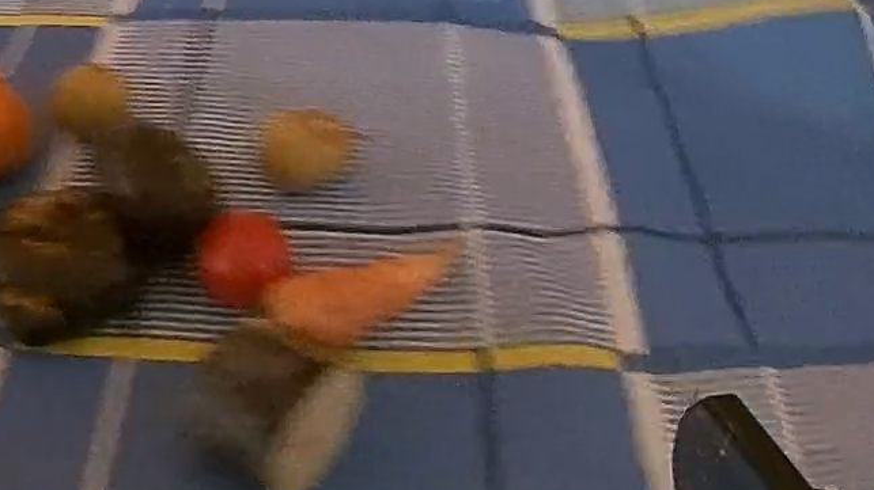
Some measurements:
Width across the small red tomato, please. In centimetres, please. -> about 2.6 cm
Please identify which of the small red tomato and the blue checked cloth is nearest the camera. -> the small red tomato
